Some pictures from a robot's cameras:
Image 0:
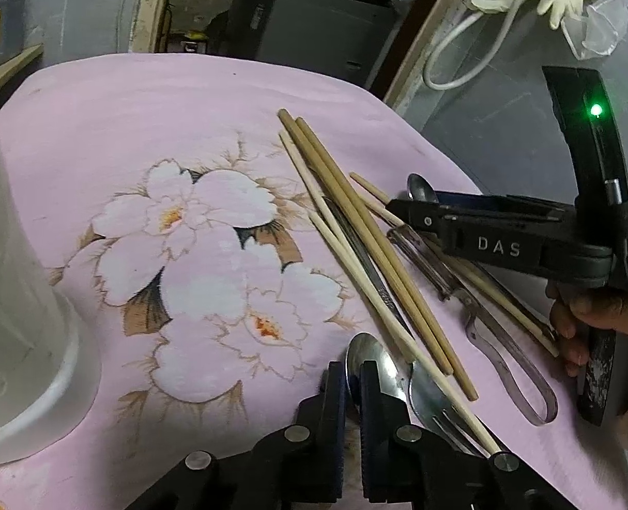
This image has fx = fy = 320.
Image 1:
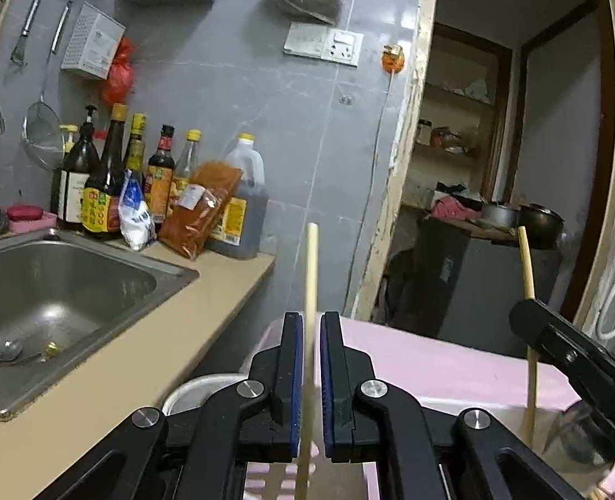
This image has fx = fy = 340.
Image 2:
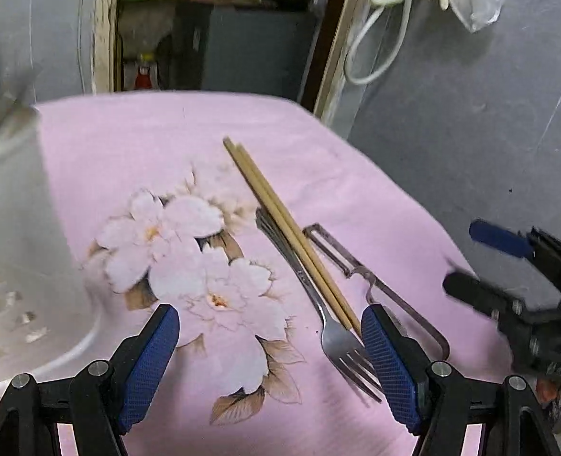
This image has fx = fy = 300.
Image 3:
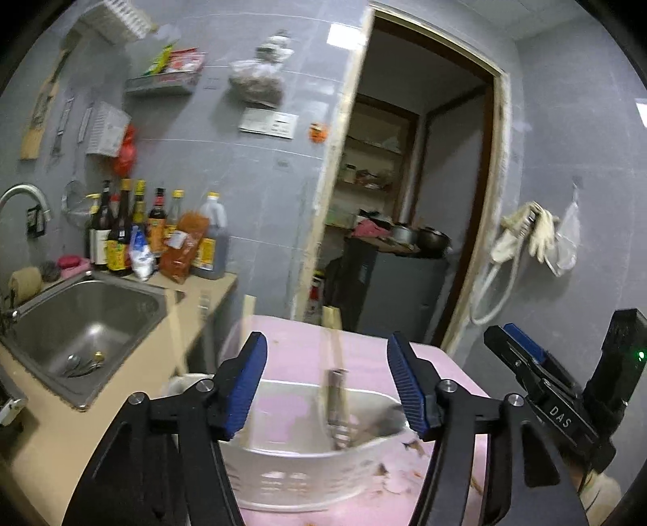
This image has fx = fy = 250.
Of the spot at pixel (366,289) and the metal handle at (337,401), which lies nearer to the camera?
The metal handle at (337,401).
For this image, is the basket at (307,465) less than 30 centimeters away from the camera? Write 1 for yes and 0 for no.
1
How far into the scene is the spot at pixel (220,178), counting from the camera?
69.1 centimeters.
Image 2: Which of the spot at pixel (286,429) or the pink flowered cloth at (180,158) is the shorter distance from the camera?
The spot at pixel (286,429).
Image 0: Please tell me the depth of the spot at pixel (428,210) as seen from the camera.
18.0 centimeters.
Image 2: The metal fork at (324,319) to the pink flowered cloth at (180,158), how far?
20.1 centimeters.
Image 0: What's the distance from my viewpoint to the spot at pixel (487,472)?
5.6 centimeters.
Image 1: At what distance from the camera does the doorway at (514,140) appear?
164.0 centimeters.
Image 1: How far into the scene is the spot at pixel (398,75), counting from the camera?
66.9 centimeters.
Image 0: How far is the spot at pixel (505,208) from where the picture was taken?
19.4 centimeters.
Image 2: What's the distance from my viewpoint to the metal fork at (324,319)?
18.8 centimeters.
